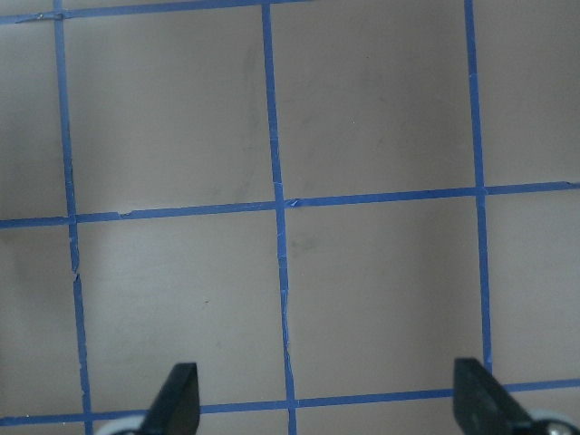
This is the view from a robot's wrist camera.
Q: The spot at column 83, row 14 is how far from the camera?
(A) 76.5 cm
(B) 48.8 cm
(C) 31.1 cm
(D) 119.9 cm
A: B
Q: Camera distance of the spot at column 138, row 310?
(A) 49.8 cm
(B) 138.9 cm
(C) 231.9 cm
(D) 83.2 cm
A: A
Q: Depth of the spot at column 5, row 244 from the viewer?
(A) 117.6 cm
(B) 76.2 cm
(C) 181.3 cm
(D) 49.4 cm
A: D
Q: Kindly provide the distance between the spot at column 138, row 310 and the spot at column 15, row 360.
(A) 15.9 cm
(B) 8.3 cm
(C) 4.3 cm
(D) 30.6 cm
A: A
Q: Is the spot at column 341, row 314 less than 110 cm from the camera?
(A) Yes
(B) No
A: A
